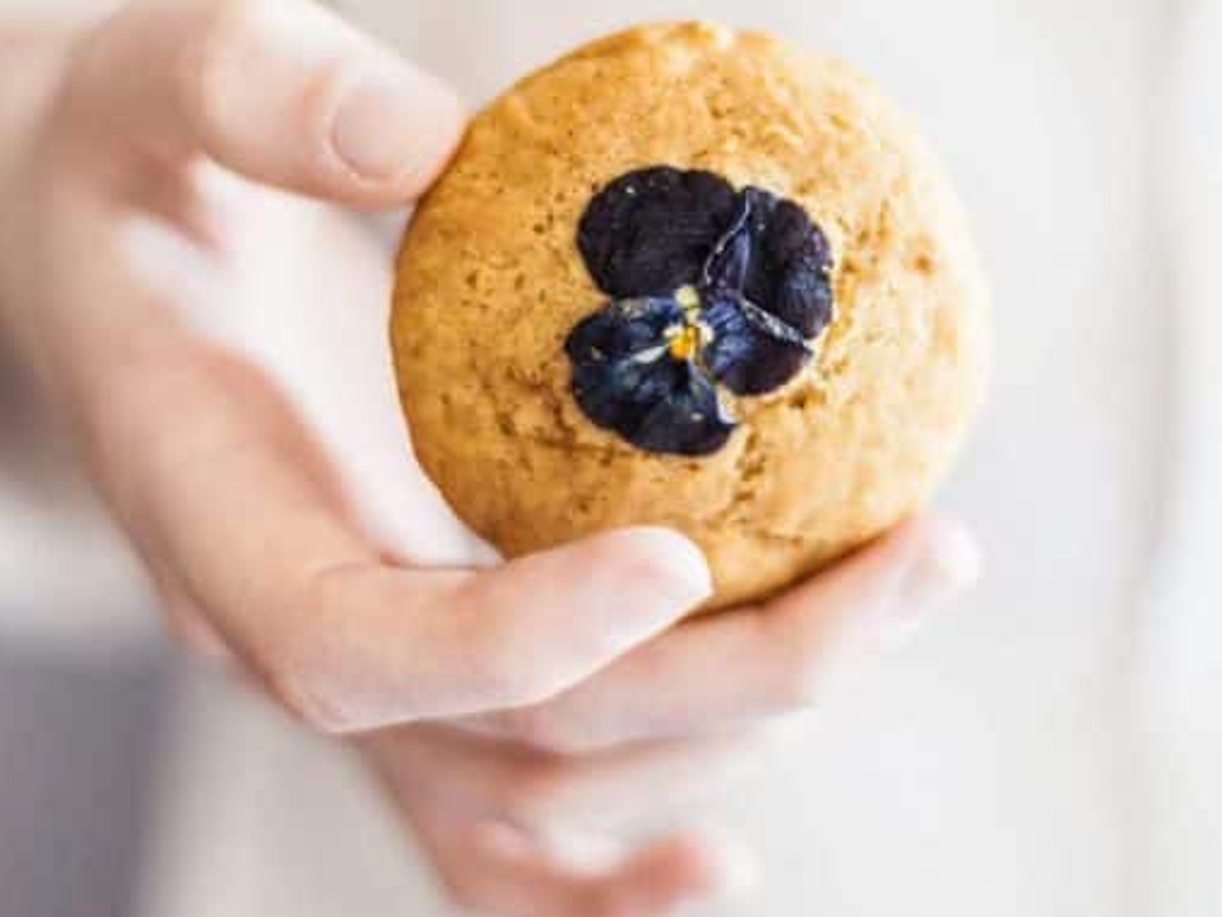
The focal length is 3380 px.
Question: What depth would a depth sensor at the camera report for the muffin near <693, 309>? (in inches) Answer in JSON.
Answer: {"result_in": 15.3}

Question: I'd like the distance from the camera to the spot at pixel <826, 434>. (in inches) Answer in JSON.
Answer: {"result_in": 15.7}

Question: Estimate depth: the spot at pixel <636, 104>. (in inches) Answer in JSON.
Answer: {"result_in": 15.7}

